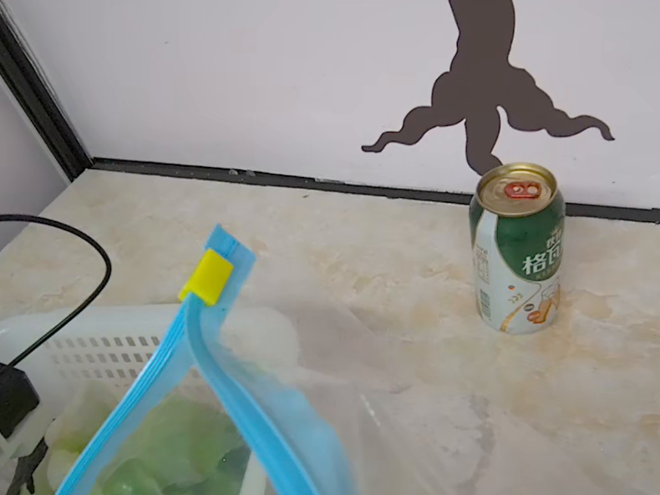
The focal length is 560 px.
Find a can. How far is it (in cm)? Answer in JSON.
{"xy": [515, 209], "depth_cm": 37.0}
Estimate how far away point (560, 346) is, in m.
0.433
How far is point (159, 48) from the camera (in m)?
0.633
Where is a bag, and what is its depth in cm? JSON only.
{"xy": [286, 494], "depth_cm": 8.3}
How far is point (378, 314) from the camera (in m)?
0.494
